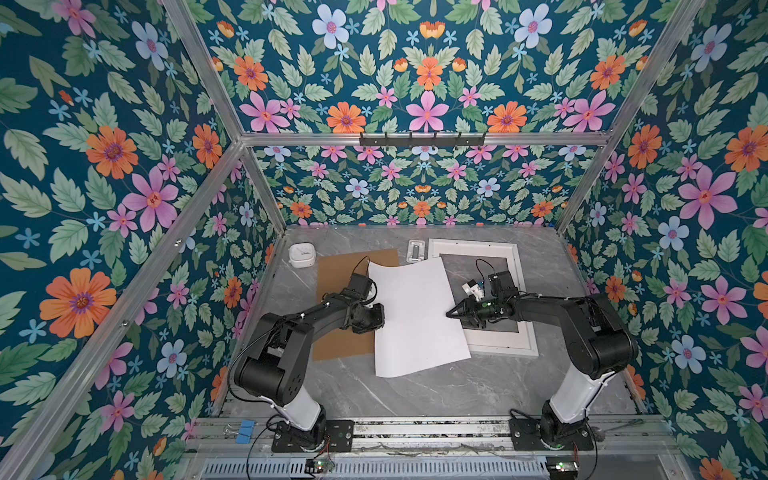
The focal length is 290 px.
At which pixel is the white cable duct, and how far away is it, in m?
(531, 467), 0.711 m
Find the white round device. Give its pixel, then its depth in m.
(301, 255), 1.094 m
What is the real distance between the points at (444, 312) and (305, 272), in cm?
52.9
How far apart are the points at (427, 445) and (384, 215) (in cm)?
81.2
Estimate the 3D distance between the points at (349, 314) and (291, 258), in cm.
49.3
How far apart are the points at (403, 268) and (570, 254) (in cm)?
69.1
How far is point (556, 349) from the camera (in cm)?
90.6
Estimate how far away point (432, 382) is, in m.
0.840
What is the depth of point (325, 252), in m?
1.137
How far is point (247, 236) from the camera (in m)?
1.034
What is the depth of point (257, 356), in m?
0.473
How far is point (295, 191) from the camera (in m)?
1.120
